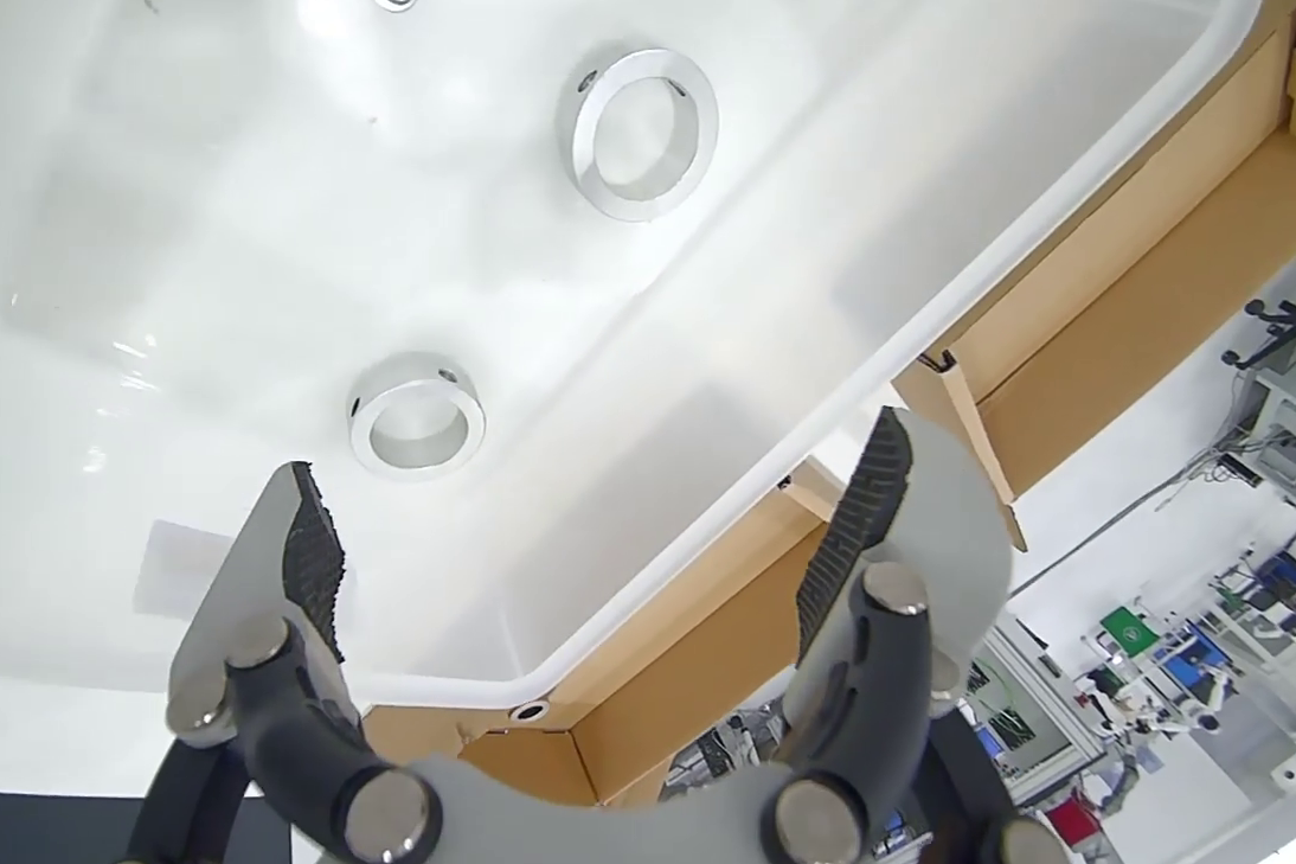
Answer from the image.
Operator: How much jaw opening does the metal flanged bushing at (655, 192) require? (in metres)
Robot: 0.051 metres.
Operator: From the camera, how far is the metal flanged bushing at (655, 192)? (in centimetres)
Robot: 19.3 centimetres.
